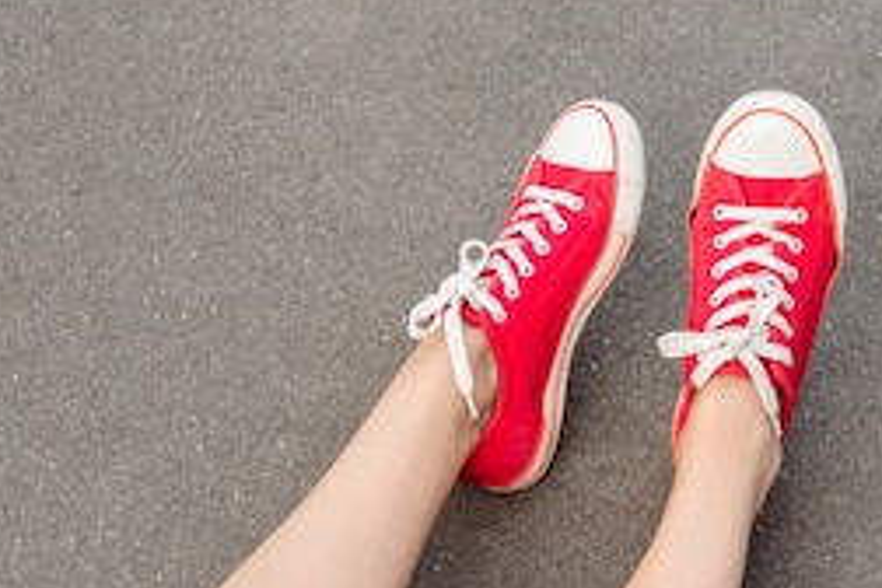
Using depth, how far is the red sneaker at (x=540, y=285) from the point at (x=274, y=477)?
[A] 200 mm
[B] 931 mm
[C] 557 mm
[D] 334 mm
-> [A]
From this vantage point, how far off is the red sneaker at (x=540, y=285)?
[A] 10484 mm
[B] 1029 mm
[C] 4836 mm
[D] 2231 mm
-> [B]
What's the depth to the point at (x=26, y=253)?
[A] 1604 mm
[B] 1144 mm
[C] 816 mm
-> [B]
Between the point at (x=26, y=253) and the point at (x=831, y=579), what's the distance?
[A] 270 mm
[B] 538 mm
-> [B]
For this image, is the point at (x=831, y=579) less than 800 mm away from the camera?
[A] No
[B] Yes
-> [A]
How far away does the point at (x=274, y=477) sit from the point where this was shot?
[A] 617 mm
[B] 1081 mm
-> [B]
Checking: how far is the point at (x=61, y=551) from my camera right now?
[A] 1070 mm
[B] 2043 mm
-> [A]
